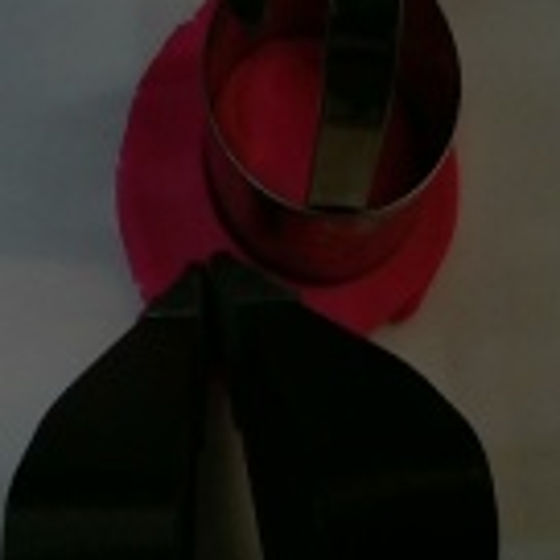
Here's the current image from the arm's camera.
What is the depth value of the surface at (x=417, y=277), in mm? Tell me briefly. Answer: Its depth is about 148 millimetres.
Find the depth of the surface at (x=154, y=455). Answer in mm. Tell me briefly. Answer: Somewhere near 78 millimetres.
In this picture, how far from the camera is the surface at (x=100, y=492), in mm? Tell me briefly. Answer: Somewhere near 73 millimetres.
Of the surface at (x=30, y=467) and the surface at (x=537, y=18), which has the smaller depth? Tell me briefly. Answer: Pretty sure it's the surface at (x=30, y=467).
